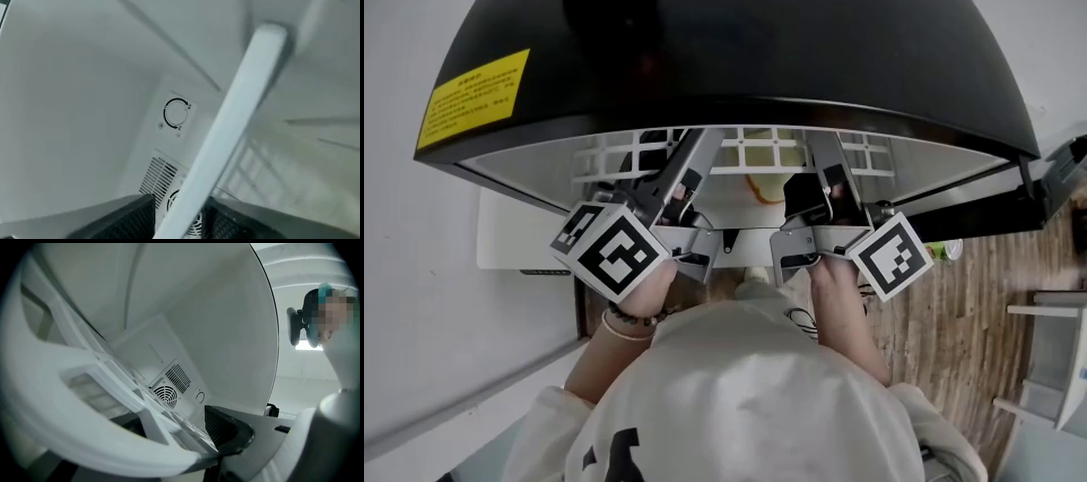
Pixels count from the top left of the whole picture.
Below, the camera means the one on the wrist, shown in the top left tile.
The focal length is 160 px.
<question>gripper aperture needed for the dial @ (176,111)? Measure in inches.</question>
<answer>1.5 in</answer>
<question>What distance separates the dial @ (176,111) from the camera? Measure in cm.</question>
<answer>23.0 cm</answer>
